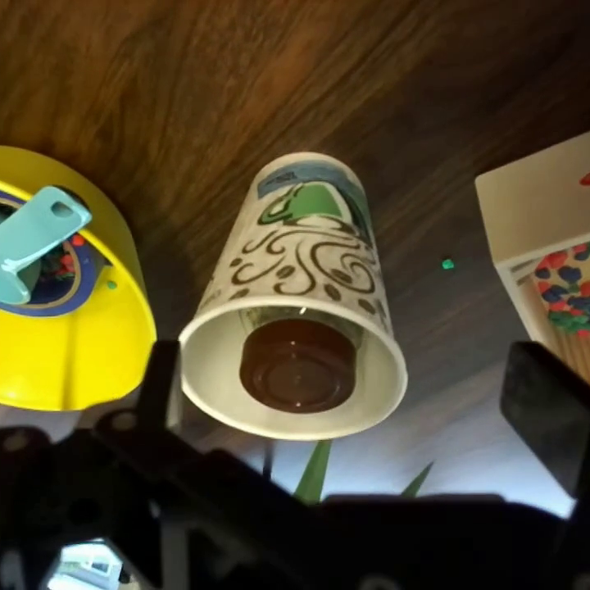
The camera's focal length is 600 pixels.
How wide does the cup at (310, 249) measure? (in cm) 7.8 centimeters
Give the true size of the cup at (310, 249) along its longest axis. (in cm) 11.8 centimeters
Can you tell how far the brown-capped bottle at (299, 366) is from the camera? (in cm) 22.0 centimeters
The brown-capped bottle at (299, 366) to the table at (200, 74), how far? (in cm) 13.9 centimeters
